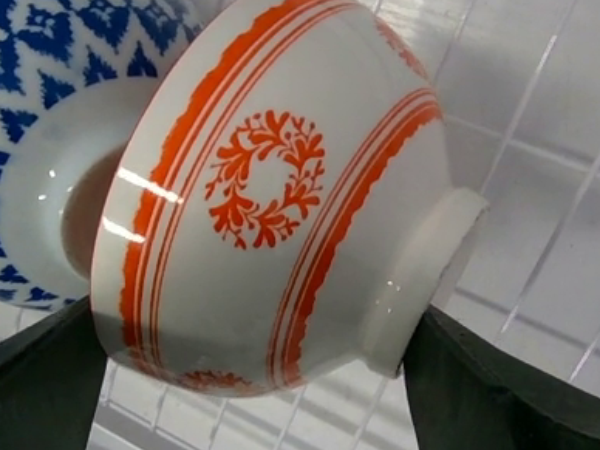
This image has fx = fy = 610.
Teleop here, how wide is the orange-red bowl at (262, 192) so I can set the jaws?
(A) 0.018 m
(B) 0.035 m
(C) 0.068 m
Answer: C
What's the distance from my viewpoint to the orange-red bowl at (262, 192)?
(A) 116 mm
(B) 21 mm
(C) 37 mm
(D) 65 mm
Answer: A
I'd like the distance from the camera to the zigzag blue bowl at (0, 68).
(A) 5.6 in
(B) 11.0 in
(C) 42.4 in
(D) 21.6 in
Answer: A
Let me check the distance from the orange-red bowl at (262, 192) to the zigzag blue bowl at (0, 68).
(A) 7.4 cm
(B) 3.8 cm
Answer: A
